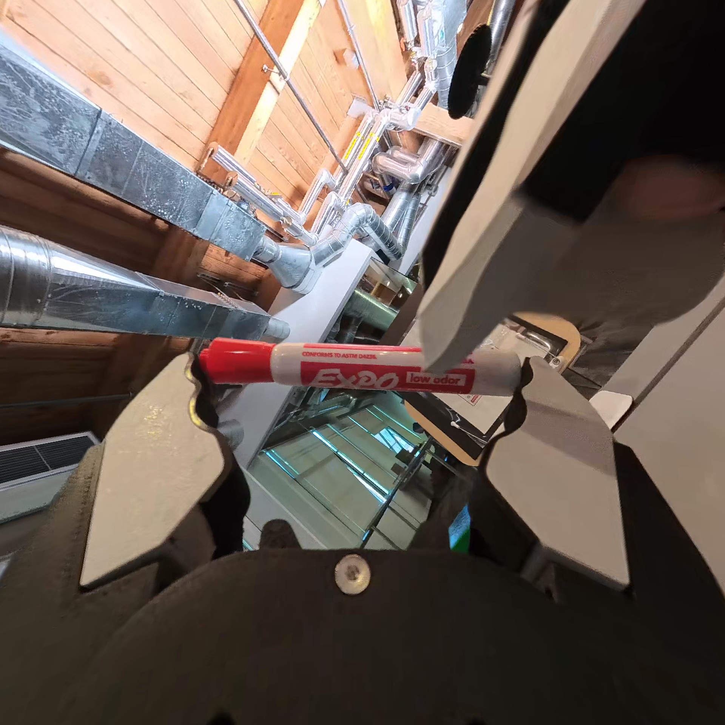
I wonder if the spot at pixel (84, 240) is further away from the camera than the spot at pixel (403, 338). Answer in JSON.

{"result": true}

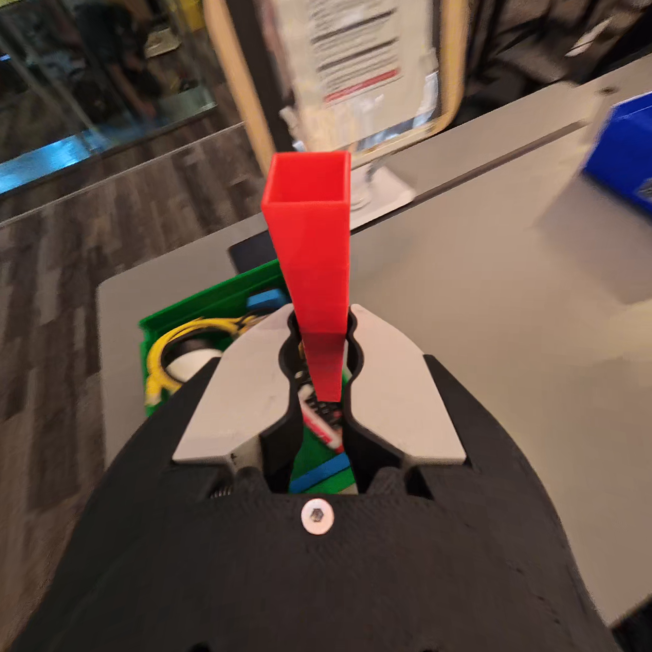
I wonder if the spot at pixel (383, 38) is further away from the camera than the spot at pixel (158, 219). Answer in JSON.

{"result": false}

